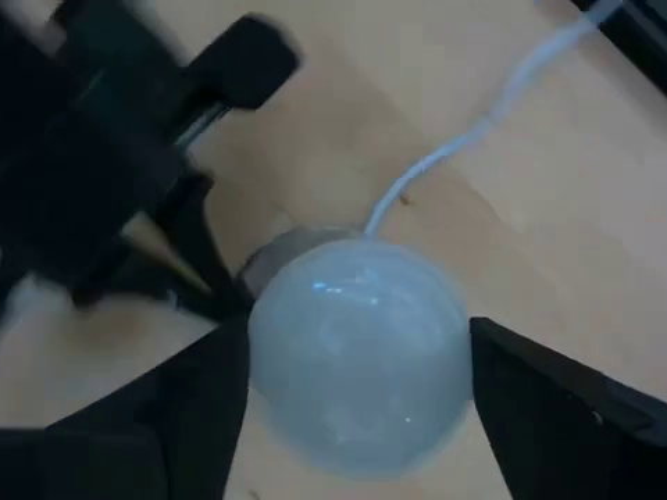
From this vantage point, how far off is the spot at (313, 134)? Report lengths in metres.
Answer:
Looks like 0.250 m.
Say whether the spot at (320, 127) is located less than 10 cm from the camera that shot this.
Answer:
No.
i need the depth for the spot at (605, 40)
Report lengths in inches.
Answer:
The spot at (605, 40) sits about 10.7 in away.
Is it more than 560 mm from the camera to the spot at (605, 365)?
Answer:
No.
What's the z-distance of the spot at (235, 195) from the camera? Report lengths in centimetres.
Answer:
Its depth is about 24.3 cm.
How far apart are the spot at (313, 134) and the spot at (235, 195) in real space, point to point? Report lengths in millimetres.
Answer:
Around 55 mm.
